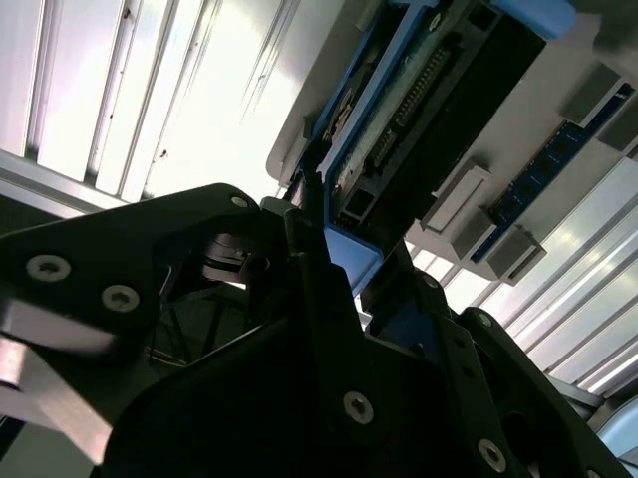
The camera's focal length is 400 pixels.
A string stretched from the point at [454, 366] to the point at [424, 202] would measure 1.8 inches.
The Euclidean distance from the point at [310, 241] to the point at [133, 35] measures 8.0 inches.
The depth of the point at [519, 203] exceeds that of the point at [310, 241] by 6.0 inches.
The range from the camera to the point at [424, 202] is 4.4 inches.
The depth at the point at [454, 366] is 3.3 inches.
Between the point at [133, 35] and the point at [382, 316], the one that lies farther from the camera is the point at [133, 35].
Along the camera's viewing axis, the point at [560, 146] is 9.6 inches out.
